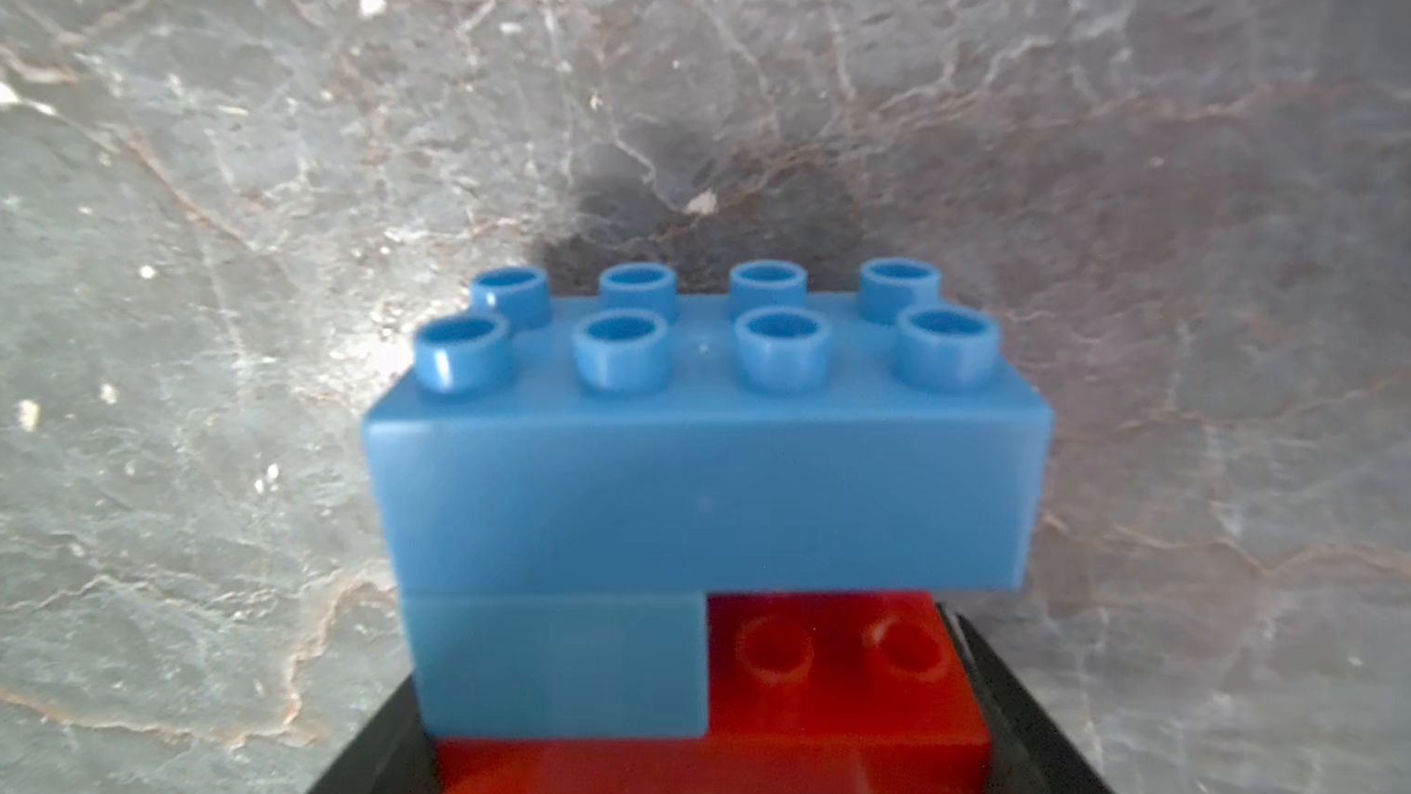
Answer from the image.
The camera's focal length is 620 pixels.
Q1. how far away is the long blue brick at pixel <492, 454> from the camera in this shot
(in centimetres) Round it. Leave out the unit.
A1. 6

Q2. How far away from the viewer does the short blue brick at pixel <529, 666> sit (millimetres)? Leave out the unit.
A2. 66

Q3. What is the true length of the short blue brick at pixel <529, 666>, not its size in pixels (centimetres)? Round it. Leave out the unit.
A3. 3

